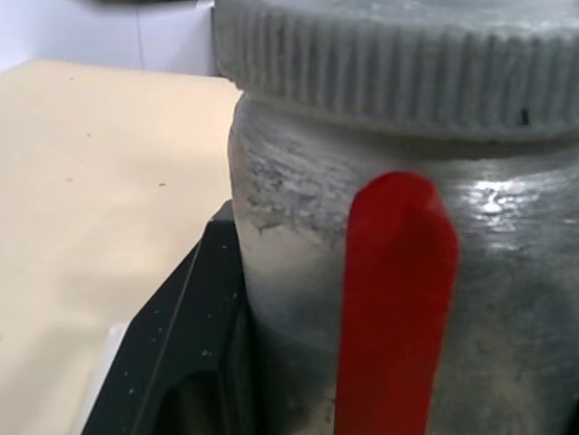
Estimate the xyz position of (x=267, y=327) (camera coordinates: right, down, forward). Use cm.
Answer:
(-0.2, 1.2, 6.5)

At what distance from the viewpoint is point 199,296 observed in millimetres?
66

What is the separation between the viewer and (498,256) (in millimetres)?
53

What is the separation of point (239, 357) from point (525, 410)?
32 millimetres

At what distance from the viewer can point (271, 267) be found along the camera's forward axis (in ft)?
0.200

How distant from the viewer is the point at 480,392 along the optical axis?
58 mm

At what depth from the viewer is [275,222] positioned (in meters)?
0.059

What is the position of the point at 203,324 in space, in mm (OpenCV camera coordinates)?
(-9, 11, 63)

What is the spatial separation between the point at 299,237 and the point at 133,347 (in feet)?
0.071

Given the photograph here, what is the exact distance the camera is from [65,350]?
0.311 m

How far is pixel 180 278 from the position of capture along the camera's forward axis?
0.229 ft

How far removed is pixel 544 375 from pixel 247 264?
0.035 m

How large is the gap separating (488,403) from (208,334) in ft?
0.101

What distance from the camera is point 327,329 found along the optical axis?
5.9cm
